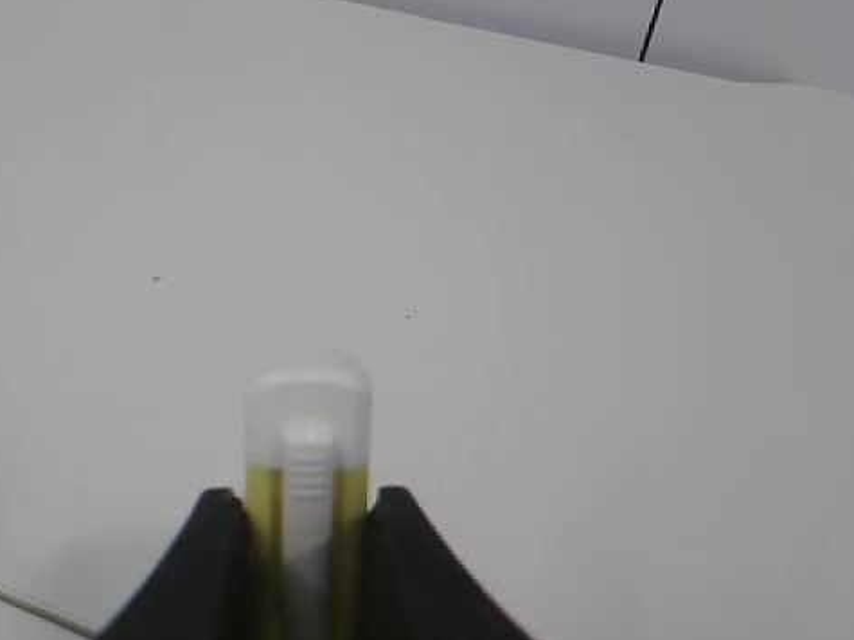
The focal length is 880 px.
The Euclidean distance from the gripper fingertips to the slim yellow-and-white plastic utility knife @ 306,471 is 14 millimeters.
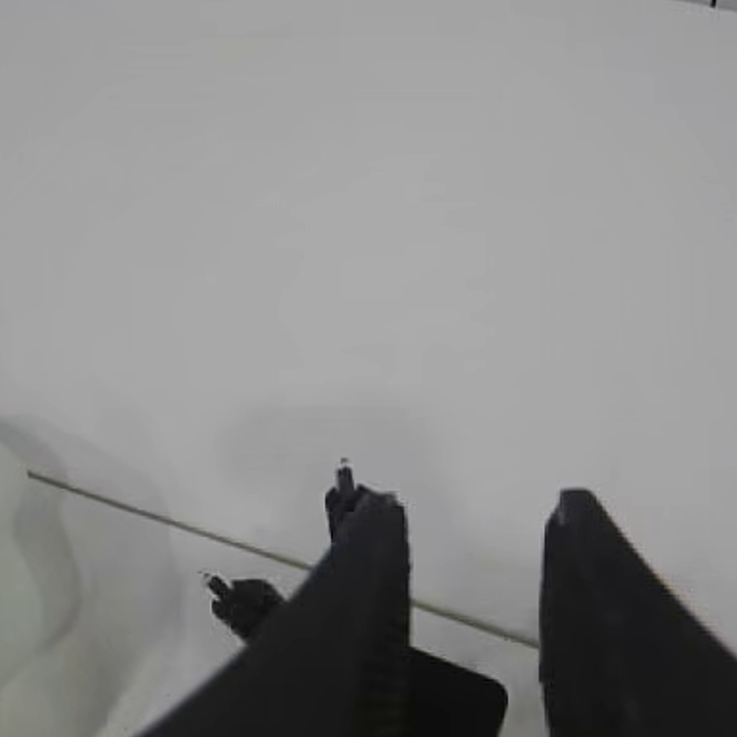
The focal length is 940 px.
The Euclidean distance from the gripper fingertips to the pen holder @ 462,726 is 176 millimeters.
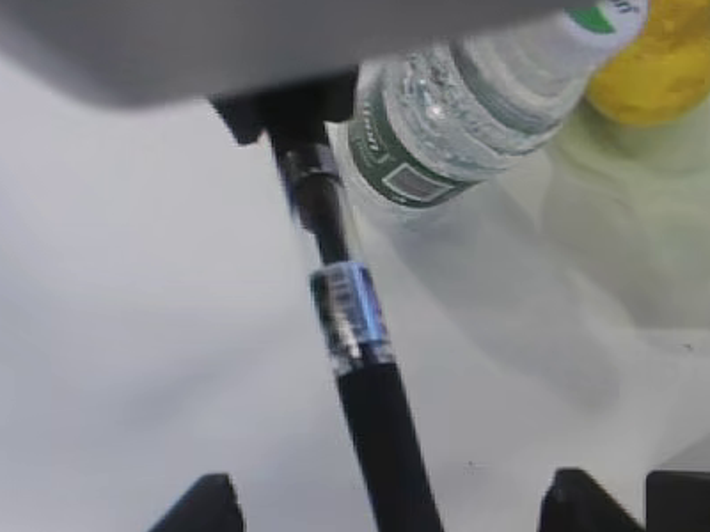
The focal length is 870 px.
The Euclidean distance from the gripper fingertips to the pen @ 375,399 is 44 millimeters.
